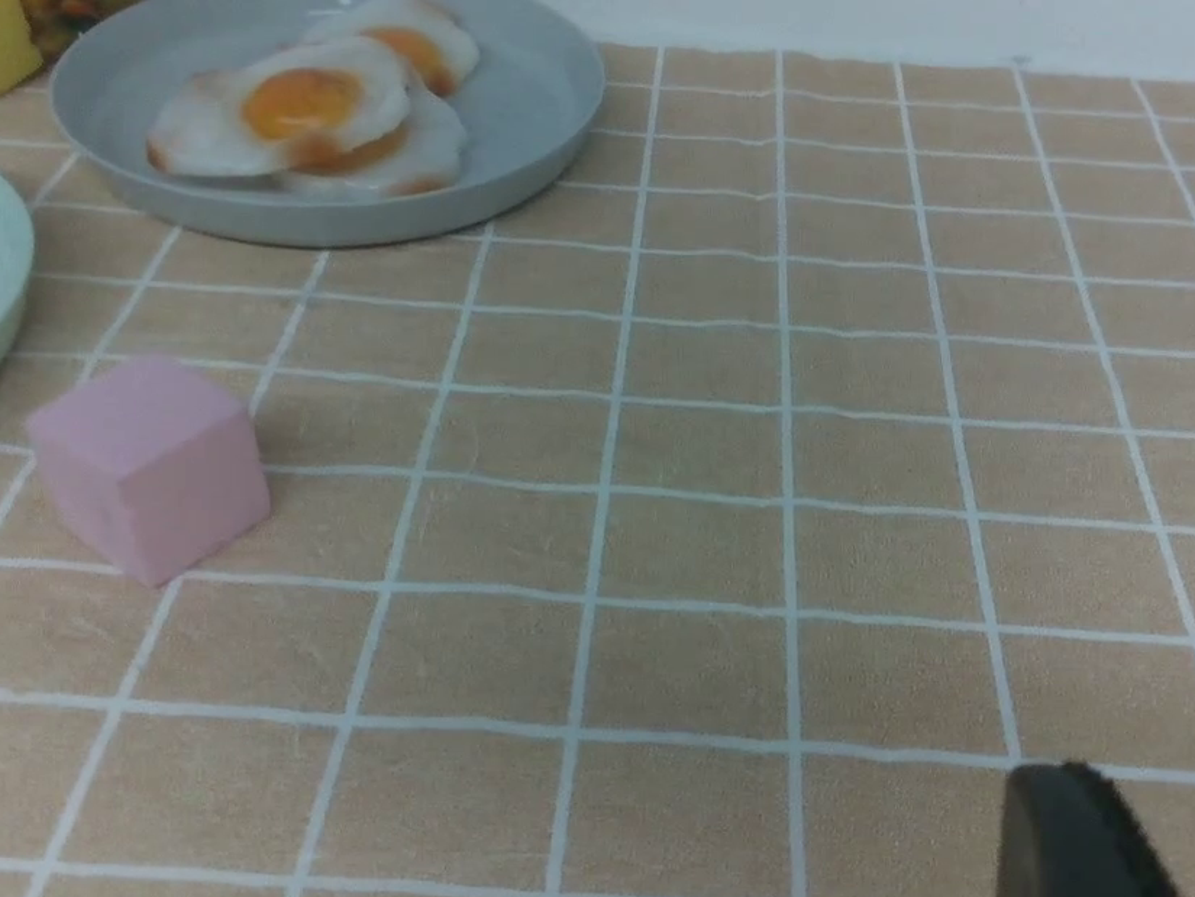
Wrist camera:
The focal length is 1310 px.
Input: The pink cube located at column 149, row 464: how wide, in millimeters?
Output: 52
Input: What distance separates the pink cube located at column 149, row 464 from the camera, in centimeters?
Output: 28.6
